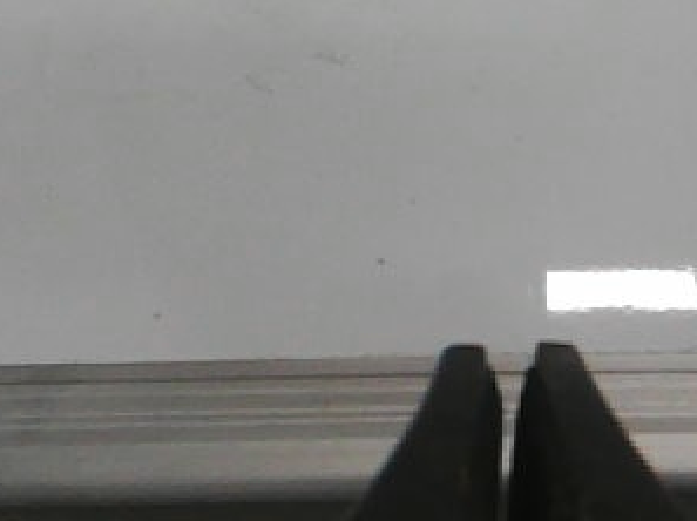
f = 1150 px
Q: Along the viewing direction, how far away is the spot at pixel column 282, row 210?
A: 0.197 m.
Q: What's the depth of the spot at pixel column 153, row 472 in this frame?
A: 0.187 m.
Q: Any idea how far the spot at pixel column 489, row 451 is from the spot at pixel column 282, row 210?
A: 0.109 m.
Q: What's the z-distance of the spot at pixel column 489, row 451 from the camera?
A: 0.093 m.
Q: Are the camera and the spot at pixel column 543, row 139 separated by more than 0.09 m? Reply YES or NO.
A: YES.
